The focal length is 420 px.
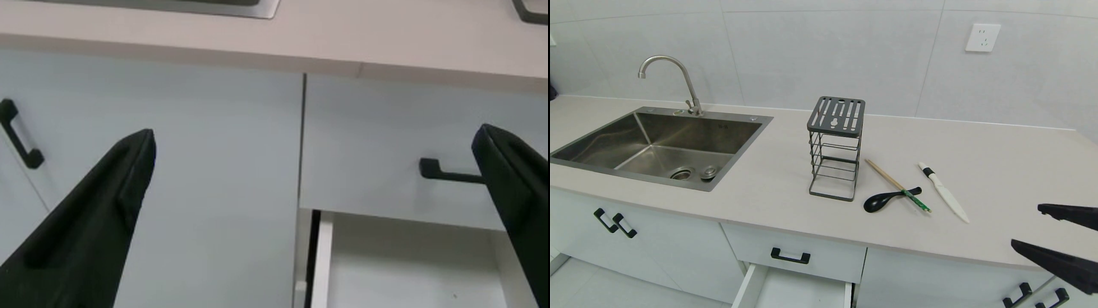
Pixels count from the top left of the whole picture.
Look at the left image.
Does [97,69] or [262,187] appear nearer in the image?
[97,69]

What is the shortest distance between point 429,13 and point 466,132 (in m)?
0.131

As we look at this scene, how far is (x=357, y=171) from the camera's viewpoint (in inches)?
18.51

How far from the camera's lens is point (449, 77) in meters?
0.357

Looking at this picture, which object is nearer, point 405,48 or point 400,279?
point 405,48

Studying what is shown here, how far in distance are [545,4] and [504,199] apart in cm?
45.2

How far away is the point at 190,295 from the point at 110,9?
1.592 ft

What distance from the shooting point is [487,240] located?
68.3 cm

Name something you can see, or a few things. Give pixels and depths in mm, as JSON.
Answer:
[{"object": "open drawer", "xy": [417, 278], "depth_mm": 637}]

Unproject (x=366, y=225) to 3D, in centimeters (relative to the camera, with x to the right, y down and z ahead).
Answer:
(15.6, 12.3, 70.5)

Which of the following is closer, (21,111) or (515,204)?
(515,204)

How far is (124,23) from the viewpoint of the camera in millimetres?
414

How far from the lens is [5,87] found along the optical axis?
468 mm

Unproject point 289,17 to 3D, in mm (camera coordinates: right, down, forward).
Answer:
(15, -137, 425)

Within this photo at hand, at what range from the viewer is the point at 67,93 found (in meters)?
0.456

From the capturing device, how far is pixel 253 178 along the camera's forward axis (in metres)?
0.500

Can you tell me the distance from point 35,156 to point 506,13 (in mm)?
571

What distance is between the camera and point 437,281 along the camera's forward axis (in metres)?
0.634
